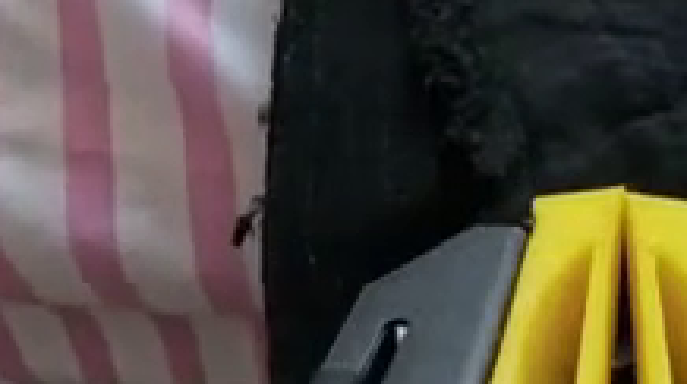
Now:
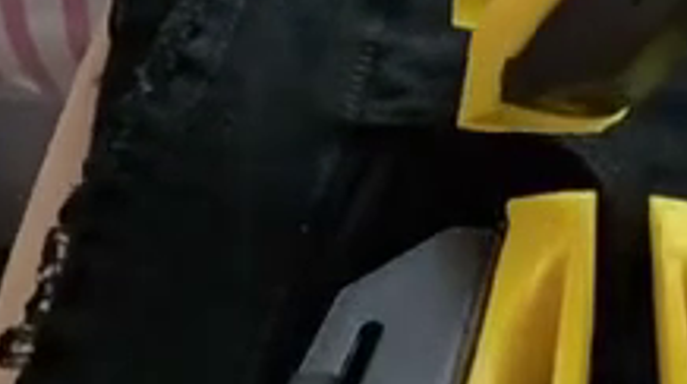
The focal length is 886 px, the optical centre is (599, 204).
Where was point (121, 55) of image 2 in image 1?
out of view
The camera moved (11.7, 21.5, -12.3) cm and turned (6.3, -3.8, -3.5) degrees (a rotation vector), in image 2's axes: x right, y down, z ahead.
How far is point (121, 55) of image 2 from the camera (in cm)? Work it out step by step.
Match in image 1: out of view, so can't triangulate
Depth ≈ 28.1 cm
